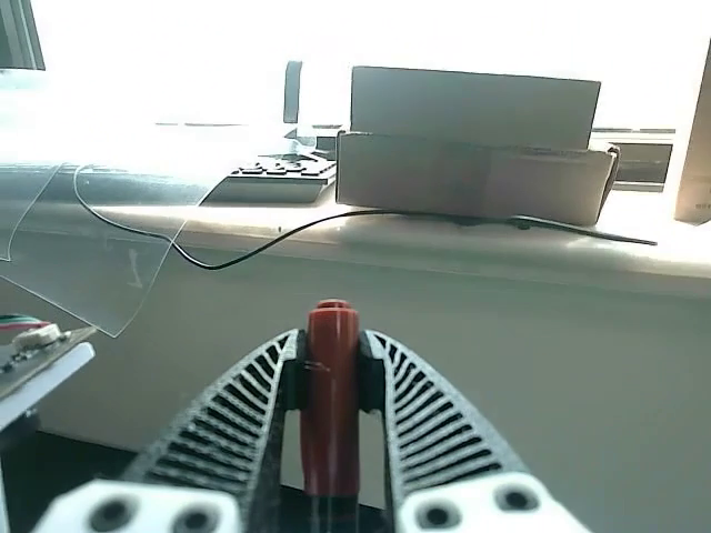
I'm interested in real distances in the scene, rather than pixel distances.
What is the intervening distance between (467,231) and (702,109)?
0.179 metres

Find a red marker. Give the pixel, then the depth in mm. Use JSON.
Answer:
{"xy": [331, 428], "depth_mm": 126}

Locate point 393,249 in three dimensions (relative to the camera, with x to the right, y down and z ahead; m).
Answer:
(0.029, -0.007, 0.341)

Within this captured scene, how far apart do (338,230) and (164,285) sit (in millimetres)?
154

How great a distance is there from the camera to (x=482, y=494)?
7.6 cm

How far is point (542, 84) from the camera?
306 mm

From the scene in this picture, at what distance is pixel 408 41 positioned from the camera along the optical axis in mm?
558

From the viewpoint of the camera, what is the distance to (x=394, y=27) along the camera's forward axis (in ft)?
1.823

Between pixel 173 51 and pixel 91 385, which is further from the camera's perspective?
pixel 173 51

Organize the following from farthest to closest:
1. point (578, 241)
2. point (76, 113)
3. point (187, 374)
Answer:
point (76, 113)
point (187, 374)
point (578, 241)

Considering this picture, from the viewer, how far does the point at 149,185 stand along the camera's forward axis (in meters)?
0.404

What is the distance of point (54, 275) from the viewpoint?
0.395m

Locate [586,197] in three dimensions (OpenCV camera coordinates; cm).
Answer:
(15.2, -4.0, 32.8)

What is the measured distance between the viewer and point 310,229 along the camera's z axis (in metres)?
0.355

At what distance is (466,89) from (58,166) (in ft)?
1.110

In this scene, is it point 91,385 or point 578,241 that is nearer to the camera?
point 578,241

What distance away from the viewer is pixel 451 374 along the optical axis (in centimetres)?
37.3

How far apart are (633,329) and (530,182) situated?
0.375ft
